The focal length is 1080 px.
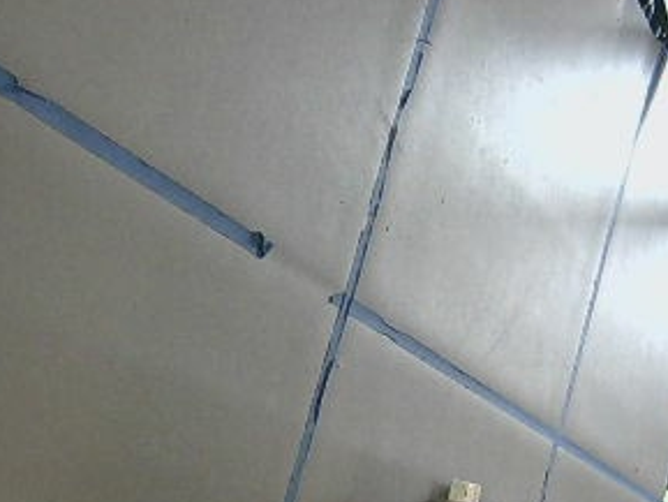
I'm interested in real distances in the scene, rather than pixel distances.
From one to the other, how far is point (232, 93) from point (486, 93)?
11.01 inches

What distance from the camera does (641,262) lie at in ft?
3.664

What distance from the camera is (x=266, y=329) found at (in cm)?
59.3

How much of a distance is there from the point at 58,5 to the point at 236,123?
12.3 cm

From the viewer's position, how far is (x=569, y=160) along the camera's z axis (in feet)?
3.032

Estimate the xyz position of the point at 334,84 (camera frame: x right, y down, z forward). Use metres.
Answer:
(0.000, -0.093, 0.623)

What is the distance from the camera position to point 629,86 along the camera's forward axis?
3.351 ft

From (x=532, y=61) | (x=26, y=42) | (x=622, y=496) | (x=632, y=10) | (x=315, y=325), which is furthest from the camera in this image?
(x=622, y=496)

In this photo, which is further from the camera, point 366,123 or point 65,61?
point 366,123

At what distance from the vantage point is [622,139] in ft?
3.368

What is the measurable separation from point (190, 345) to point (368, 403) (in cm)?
18.3

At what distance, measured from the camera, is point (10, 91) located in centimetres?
43.9

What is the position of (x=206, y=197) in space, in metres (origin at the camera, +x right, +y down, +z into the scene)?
(-0.063, -0.026, 0.541)

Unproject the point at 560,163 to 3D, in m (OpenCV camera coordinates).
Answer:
(0.189, -0.072, 0.906)

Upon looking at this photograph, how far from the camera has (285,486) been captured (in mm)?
622

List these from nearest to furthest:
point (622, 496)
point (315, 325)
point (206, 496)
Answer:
point (206, 496)
point (315, 325)
point (622, 496)

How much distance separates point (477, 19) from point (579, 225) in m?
0.269

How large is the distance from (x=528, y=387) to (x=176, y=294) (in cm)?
45.6

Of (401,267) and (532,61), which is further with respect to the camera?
(532,61)

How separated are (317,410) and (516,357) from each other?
286 millimetres

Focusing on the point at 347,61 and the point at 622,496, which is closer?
the point at 347,61

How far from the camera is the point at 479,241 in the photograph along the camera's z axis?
798mm

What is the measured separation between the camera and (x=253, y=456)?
0.591 m
